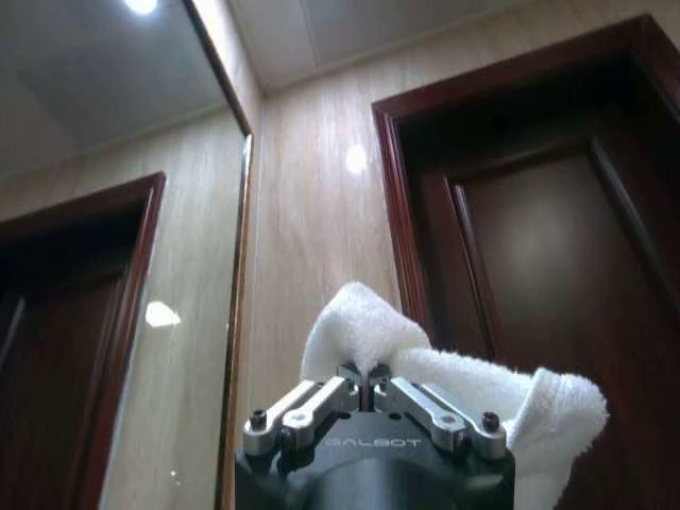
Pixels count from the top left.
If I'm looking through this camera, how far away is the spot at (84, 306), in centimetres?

Its depth is about 117.8 centimetres.

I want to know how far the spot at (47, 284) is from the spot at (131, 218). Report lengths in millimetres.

Close to 398 millimetres.

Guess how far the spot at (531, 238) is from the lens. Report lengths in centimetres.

Approximately 92.0 centimetres.

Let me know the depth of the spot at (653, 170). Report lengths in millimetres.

Depth: 915 millimetres.

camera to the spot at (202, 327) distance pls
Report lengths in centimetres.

Looks like 91.8 centimetres.

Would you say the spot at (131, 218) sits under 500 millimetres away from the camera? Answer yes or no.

No

